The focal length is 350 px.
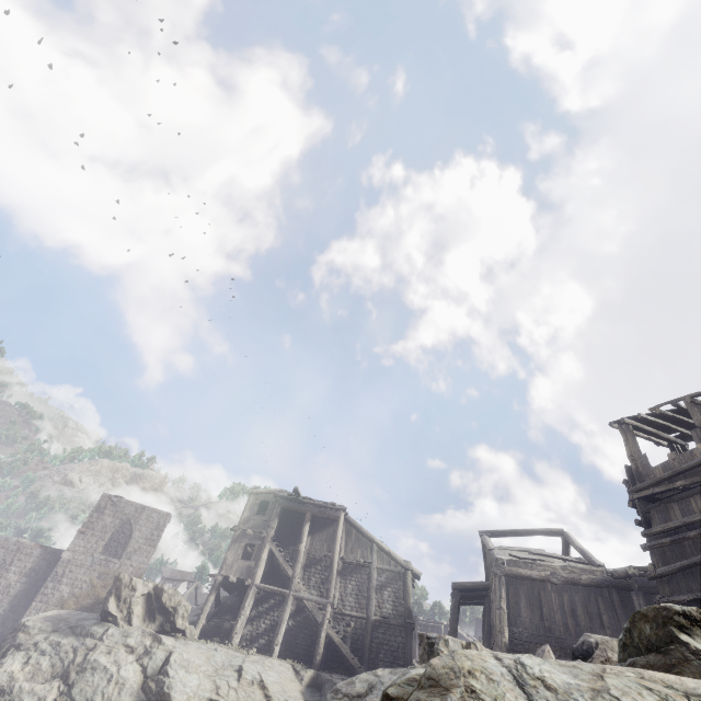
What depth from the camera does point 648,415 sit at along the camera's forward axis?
523 inches

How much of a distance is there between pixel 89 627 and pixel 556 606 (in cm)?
2168

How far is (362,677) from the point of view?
6.91 metres

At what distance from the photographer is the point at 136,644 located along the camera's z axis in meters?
15.4

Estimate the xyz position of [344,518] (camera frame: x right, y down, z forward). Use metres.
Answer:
(-0.45, 12.57, 26.20)

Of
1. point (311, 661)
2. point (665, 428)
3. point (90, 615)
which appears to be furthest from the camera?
point (311, 661)

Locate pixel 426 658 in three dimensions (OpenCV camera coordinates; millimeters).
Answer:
(1613, 6532, 7426)

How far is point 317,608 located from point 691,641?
22191 mm

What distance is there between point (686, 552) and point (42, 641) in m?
25.5

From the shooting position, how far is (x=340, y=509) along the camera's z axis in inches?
965

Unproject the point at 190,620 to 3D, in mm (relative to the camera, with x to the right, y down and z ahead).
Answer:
(-9650, 16237, 21078)

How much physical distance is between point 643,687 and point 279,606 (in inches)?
1009

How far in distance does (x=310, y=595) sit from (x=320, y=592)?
219 cm

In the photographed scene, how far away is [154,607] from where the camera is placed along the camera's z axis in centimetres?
1714

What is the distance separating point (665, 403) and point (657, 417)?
1.06 m

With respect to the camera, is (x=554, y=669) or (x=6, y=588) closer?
(x=554, y=669)

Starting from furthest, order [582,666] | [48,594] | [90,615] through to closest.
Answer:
1. [48,594]
2. [90,615]
3. [582,666]

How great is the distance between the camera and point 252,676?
15.7 m

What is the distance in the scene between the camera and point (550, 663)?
2533 millimetres

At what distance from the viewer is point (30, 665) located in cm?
1495

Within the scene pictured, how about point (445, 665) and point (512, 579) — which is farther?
point (512, 579)

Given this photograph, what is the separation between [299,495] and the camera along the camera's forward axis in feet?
81.9
